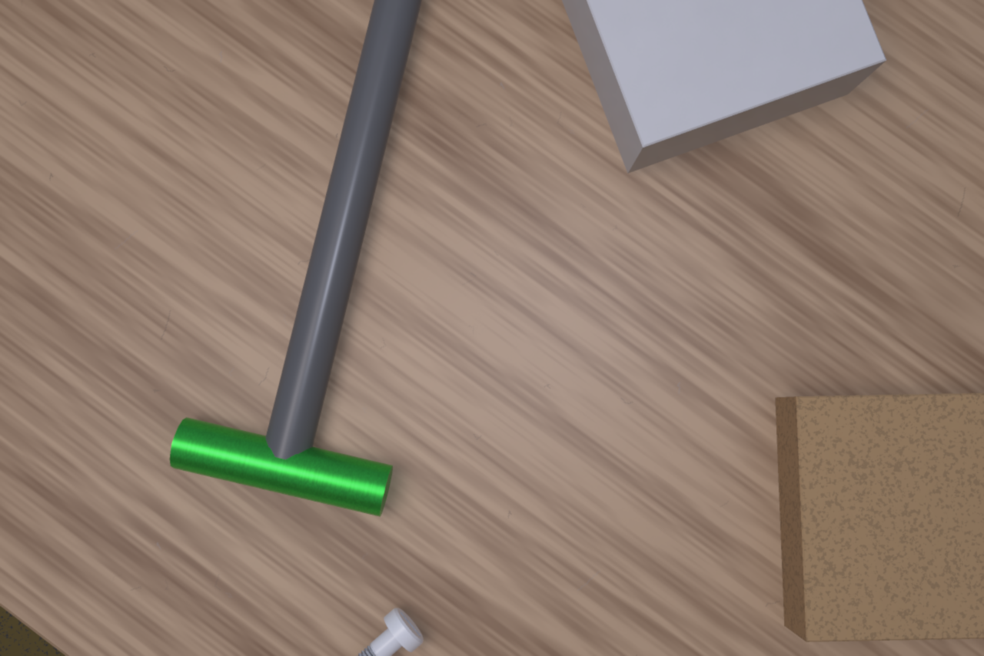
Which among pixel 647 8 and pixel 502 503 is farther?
pixel 502 503

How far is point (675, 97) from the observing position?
50.2cm

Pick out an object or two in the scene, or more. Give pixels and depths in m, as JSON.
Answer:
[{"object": "hammer", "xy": [321, 307], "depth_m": 0.524}]

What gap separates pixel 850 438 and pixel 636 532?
0.392 feet

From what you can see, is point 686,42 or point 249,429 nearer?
point 686,42

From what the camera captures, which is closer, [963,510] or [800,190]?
[963,510]

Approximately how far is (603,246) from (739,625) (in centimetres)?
21.3

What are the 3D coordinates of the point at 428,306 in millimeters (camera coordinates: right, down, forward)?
(-34, -12, 550)

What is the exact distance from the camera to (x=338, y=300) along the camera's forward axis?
0.528 meters

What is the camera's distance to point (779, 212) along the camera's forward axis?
1.819ft

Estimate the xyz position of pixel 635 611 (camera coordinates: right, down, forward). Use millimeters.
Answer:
(75, 149, 537)

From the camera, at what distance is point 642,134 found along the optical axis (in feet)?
1.641

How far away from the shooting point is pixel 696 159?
1.827 ft

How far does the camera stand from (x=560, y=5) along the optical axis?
0.563m

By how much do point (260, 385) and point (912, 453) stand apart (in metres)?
0.335

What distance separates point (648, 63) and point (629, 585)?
26.8 centimetres

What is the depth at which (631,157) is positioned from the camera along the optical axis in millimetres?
532

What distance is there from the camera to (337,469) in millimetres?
518
